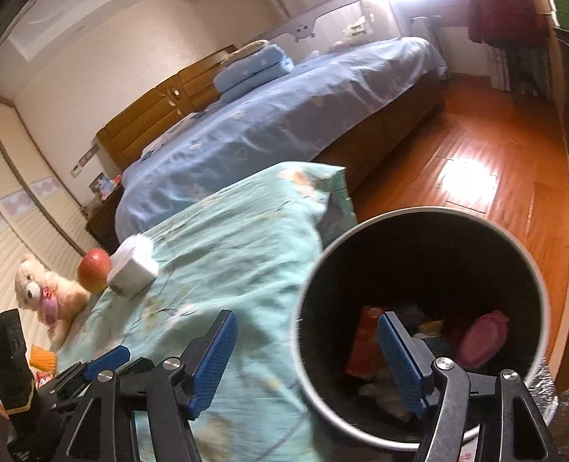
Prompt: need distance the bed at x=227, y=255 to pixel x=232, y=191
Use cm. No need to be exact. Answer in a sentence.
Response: Pixel x=232, y=191 lies at a distance from the bed at x=227, y=255 of about 14 cm.

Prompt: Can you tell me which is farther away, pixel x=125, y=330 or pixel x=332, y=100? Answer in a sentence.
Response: Out of pixel x=125, y=330 and pixel x=332, y=100, the one further from the camera is pixel x=332, y=100.

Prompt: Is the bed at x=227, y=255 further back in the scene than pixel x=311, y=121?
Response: no

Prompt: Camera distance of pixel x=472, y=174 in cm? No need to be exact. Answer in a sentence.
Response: From where the picture was taken, pixel x=472, y=174 is about 78 cm away.

